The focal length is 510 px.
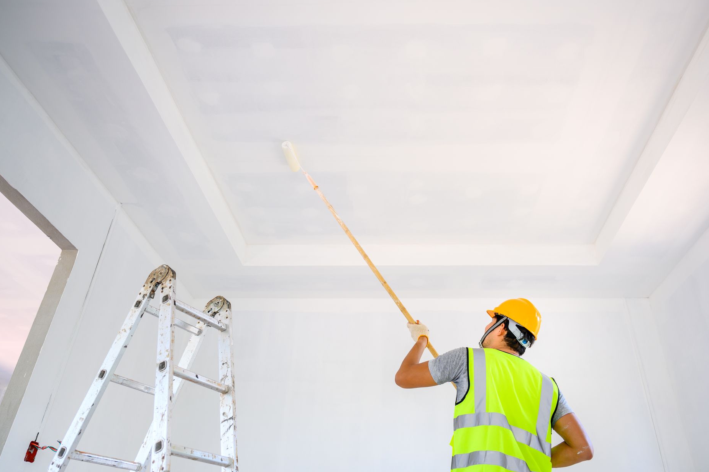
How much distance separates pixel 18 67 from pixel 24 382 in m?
1.72

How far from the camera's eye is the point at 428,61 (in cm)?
287

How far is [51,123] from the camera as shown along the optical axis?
2.99 metres

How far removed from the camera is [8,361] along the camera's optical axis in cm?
707

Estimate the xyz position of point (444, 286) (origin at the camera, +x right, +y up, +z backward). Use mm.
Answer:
(792, -443, -4450)

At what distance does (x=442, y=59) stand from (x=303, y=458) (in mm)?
3123

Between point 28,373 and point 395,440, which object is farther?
point 395,440

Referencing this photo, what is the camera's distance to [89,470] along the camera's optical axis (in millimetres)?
3337

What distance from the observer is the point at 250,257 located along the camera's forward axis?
4363mm

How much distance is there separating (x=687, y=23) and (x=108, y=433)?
4358mm

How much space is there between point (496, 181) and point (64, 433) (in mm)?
3269

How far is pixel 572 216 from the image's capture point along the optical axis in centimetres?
390

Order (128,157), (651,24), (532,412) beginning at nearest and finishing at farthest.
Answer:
(532,412) < (651,24) < (128,157)

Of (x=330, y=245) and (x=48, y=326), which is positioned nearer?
(x=48, y=326)

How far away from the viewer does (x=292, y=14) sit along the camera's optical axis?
8.75ft

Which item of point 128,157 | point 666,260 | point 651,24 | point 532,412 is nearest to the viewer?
point 532,412

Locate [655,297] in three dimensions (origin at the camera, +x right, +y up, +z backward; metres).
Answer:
(2.56, -0.52, -4.28)

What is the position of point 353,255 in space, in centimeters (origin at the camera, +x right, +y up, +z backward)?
(-1, -17, -427)

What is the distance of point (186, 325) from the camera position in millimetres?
2137

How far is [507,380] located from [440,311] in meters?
2.75

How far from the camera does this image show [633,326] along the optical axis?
14.0ft

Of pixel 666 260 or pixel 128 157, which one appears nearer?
pixel 128 157

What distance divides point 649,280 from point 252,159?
3342 millimetres
